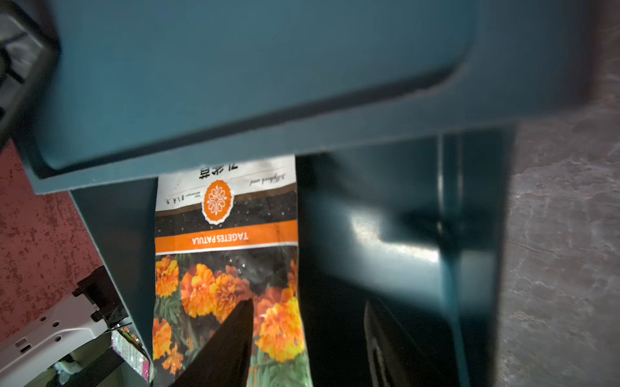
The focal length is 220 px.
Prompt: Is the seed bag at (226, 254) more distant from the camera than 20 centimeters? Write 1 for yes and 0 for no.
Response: 0

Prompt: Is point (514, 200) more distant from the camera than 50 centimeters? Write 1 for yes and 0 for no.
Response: 0

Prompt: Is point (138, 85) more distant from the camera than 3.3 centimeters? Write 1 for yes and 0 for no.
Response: 1

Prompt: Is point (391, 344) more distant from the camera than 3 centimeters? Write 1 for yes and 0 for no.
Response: 1

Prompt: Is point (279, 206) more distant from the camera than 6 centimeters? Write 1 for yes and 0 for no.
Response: 1

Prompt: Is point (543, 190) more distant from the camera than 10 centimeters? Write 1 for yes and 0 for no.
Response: 1

